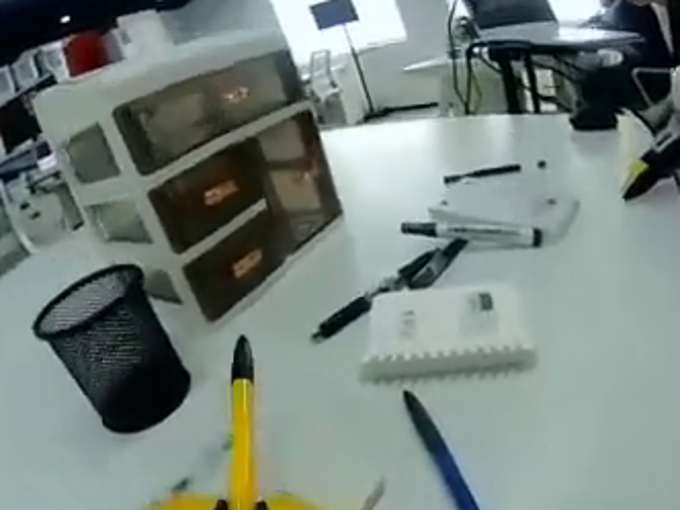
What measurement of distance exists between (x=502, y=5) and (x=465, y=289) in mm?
817

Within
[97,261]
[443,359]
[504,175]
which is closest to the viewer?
[443,359]

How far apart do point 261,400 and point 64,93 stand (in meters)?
0.300

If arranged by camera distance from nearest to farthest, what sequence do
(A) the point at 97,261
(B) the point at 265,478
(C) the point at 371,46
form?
(B) the point at 265,478, (A) the point at 97,261, (C) the point at 371,46

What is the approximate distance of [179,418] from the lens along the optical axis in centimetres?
27.4

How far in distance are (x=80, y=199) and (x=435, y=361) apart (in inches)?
14.47

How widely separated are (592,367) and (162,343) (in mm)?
292

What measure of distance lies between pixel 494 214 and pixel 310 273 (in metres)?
0.191

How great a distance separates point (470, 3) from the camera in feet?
2.518

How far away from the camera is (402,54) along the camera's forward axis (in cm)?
456.1

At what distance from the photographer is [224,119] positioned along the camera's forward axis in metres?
0.358

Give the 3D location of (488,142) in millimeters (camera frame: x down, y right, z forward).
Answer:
(-182, 248, 661)

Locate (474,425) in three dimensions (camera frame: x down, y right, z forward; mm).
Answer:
(91, 78, 219)

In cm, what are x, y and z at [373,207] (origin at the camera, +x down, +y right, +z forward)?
(-5.7, 4.2, 52.6)

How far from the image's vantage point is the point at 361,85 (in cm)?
482.7

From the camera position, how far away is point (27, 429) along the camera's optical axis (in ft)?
0.938

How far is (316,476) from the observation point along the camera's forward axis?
205 millimetres

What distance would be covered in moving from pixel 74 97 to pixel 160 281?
0.190 m

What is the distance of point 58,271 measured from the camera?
2.201ft

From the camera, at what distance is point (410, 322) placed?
0.296 metres

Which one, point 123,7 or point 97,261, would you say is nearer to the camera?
point 97,261

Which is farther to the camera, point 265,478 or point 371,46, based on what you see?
point 371,46

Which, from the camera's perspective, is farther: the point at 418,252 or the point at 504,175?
the point at 504,175
